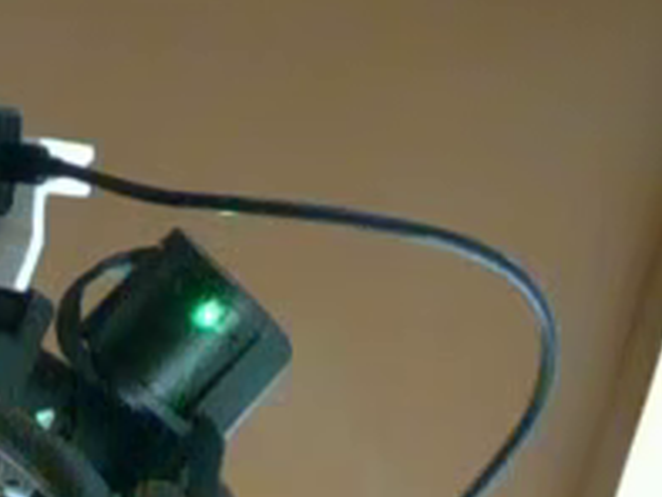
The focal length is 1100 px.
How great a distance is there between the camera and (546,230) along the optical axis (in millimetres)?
1063

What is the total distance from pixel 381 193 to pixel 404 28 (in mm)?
153

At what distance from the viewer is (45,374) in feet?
1.326

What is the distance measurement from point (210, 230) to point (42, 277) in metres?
0.159

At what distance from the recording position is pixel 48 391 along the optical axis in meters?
0.406

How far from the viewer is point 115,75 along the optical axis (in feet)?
3.186

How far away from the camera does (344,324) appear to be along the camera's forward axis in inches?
40.58

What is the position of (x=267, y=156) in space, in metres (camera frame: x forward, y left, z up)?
(1.004, 0.061, 0.085)

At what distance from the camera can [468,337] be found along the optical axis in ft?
3.462

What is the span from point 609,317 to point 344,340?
0.249 meters

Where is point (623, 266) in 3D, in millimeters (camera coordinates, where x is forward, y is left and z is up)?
(1080, -264, -14)

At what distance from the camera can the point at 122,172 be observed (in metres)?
0.980

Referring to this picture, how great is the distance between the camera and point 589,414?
1085 mm

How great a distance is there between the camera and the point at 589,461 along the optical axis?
3.568 ft

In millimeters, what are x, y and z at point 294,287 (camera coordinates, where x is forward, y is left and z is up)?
(1019, 38, -34)

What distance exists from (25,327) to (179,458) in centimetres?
10.9
